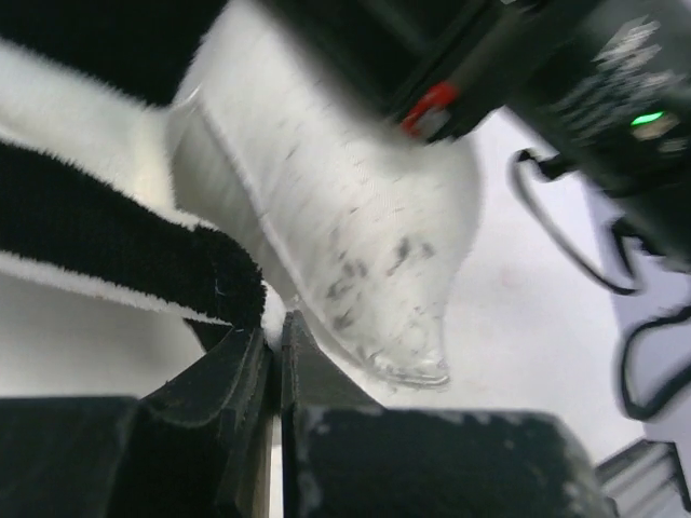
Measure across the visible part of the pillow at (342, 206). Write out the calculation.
Actual size ≈ 13.5 cm
Opposite edges: (177, 99), (453, 278)
Size in pixels = √((453 - 177)² + (278 - 99)²) = 329 px
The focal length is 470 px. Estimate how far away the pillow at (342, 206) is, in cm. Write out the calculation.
Distance = focal length × actual size / size in pixels = 470 × 13.5 / 329 = 19.3 cm
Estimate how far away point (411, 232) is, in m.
0.181
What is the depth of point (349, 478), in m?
0.031
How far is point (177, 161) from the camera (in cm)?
20.1
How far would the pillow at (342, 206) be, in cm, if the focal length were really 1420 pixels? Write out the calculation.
Distance = focal length × actual size / size in pixels = 1420 × 13.5 / 329 = 58.3 cm
